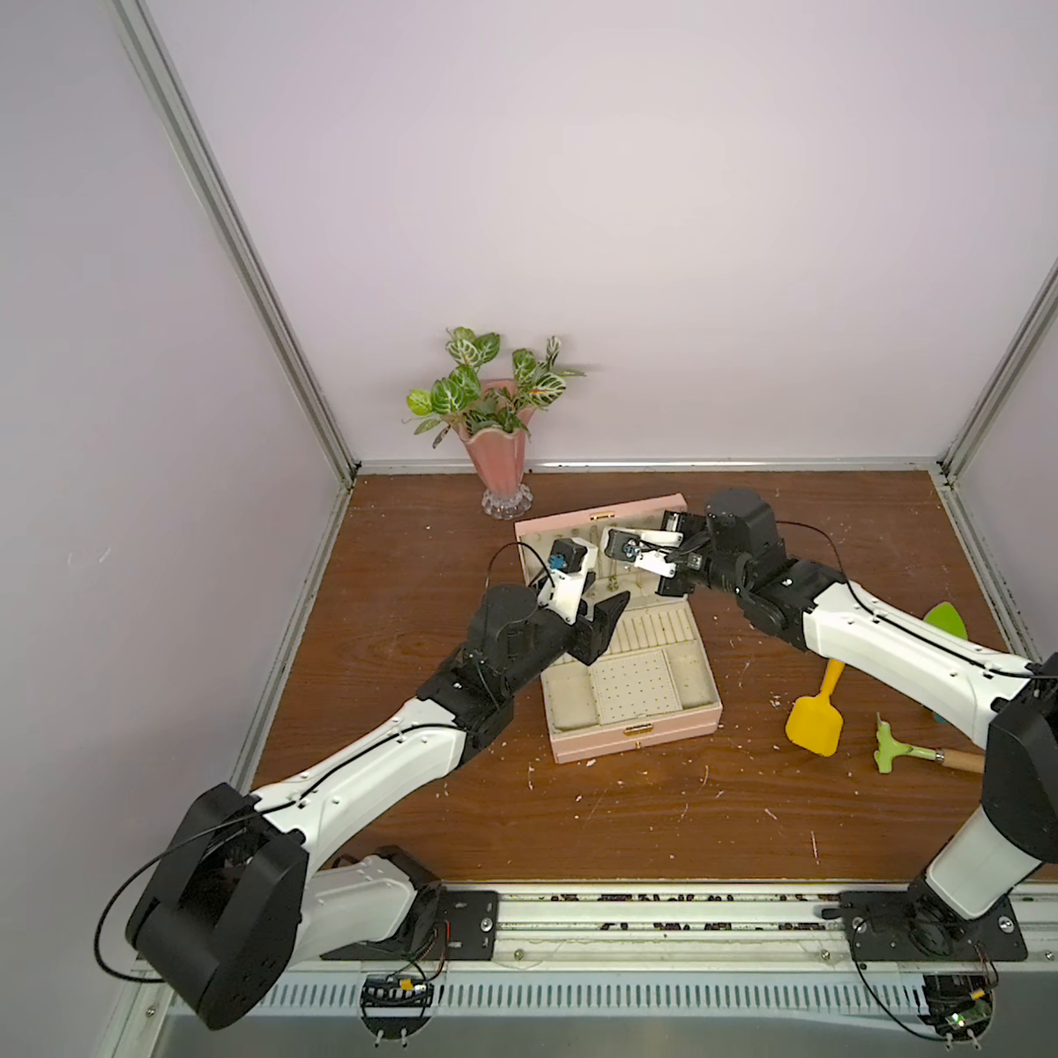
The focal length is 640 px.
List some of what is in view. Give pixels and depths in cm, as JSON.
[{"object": "green toy rake", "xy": [888, 747], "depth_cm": 88.8}, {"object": "potted plant pink vase", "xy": [492, 417], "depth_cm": 103.4}, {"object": "aluminium front rail", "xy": [554, 924], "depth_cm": 76.9}]
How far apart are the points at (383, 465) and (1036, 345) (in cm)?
117.7
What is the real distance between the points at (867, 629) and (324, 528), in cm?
102.0
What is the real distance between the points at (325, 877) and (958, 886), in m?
0.587
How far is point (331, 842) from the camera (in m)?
0.471
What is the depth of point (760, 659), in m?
0.974
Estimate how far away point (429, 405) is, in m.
0.922
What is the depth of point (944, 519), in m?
1.159
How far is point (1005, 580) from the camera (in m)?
1.124
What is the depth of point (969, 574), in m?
1.084
